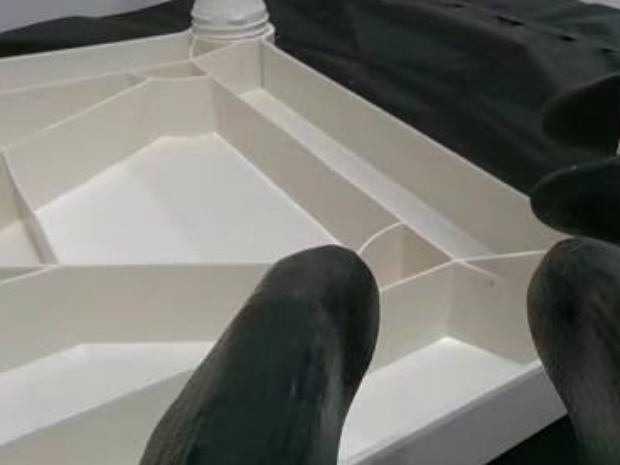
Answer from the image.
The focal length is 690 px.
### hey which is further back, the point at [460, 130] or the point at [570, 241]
The point at [460, 130] sits farther back.

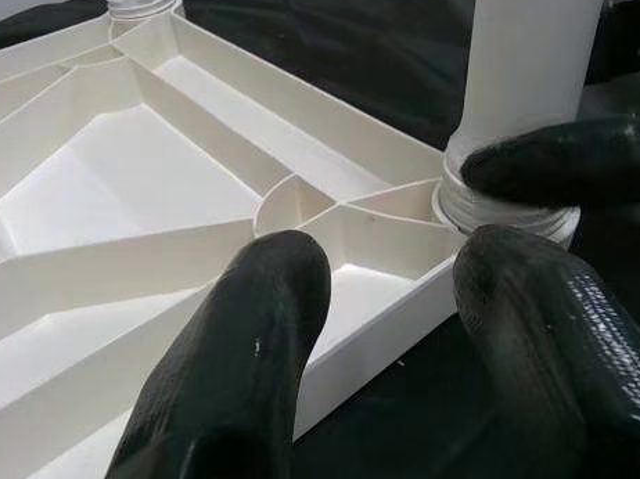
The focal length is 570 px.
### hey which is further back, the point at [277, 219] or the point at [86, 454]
The point at [277, 219] sits farther back.

